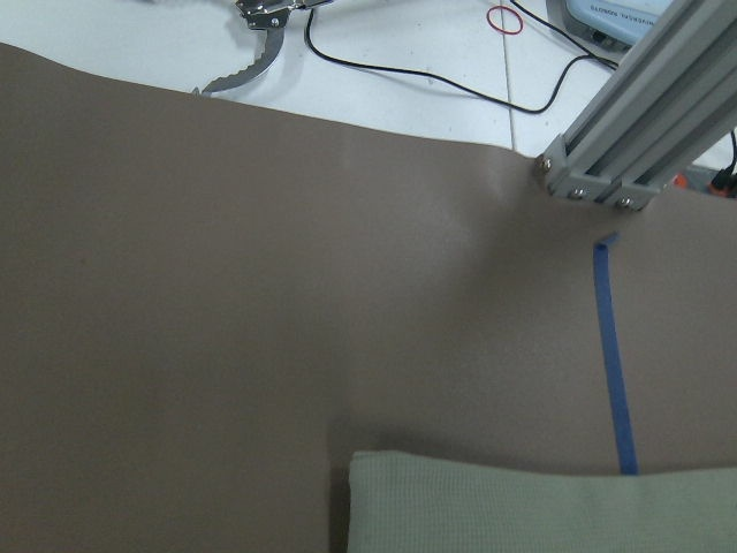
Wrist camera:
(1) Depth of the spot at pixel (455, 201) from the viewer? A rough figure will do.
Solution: ~12 inches
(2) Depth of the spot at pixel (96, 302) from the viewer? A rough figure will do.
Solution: ~10 inches
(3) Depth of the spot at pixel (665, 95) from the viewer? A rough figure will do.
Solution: ~10 inches
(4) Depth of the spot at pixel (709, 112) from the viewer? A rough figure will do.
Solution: ~10 inches
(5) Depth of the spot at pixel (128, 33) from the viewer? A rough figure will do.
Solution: ~18 inches
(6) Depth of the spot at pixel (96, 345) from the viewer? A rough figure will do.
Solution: ~9 inches
